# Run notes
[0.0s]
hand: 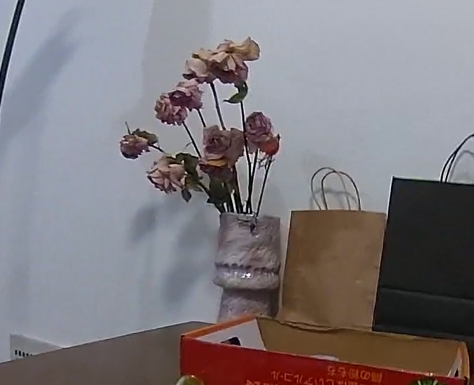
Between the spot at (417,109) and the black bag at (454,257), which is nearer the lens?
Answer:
The black bag at (454,257), by the look of it.
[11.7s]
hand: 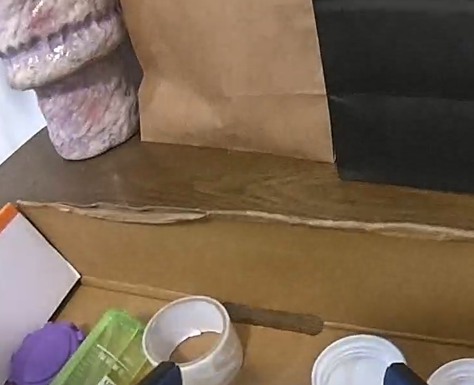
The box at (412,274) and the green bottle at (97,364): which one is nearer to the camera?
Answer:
The box is nearer.
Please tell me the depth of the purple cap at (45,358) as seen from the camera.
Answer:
Roughly 23.7 centimeters from the viewpoint.
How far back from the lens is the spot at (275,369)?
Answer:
That's 21.5 centimeters.
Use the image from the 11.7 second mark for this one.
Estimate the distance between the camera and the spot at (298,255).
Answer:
The spot at (298,255) sits about 20.6 centimeters away.
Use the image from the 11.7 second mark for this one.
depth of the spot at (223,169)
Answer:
The spot at (223,169) sits about 38.0 centimeters away.
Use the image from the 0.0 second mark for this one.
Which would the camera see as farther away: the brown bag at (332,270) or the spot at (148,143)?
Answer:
Farther: the spot at (148,143)
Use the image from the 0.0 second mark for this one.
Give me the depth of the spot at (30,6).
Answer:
The spot at (30,6) sits about 164.8 centimeters away.
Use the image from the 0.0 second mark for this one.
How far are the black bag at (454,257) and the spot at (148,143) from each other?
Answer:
About 65.6 centimeters.
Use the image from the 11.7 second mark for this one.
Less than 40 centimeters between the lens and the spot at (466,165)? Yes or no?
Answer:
yes
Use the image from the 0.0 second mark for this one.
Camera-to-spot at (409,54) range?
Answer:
Its depth is about 95.3 centimeters.
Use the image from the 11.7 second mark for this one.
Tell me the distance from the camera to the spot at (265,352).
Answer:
The depth is 22.5 centimeters.
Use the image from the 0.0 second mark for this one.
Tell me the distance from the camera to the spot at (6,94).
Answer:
162.4 centimeters from the camera.
